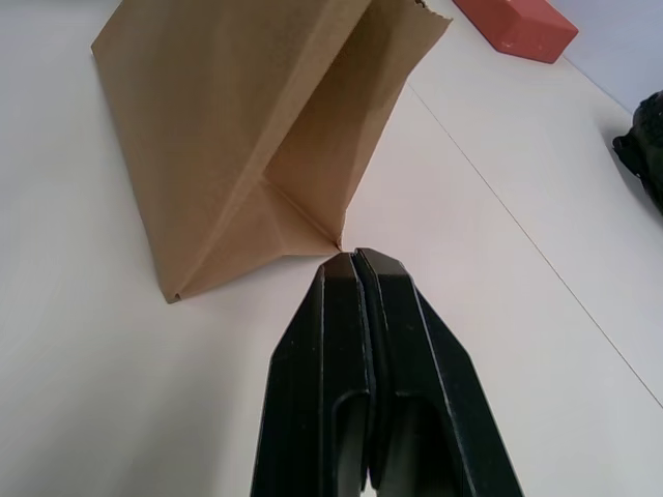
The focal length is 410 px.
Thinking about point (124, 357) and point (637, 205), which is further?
point (637, 205)

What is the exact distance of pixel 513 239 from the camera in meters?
0.306

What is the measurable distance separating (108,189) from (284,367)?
0.186 metres

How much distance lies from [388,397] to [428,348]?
0.010 m

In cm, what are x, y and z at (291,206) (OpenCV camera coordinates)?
(-1.7, -2.0, 20.4)

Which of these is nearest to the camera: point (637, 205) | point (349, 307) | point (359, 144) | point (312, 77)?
point (349, 307)

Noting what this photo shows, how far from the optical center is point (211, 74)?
5.62 inches

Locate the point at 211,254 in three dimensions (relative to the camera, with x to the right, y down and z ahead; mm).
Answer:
(-52, 3, 188)

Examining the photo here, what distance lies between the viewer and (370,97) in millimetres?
139

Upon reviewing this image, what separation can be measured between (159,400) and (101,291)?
0.056m

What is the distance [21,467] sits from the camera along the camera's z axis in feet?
0.430

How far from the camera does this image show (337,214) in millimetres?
201

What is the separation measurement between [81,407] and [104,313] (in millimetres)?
39

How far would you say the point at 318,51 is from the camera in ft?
0.364

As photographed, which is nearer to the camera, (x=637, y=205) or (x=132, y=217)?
(x=132, y=217)

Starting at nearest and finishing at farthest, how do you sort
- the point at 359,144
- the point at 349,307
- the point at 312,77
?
the point at 349,307 → the point at 312,77 → the point at 359,144

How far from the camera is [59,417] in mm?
143

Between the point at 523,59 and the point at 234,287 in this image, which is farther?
the point at 523,59

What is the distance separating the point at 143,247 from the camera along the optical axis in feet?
0.639

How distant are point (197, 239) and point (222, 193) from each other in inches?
1.07

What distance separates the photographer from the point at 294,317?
0.233ft

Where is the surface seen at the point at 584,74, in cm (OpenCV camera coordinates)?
(40.3, -26.9, 63.0)
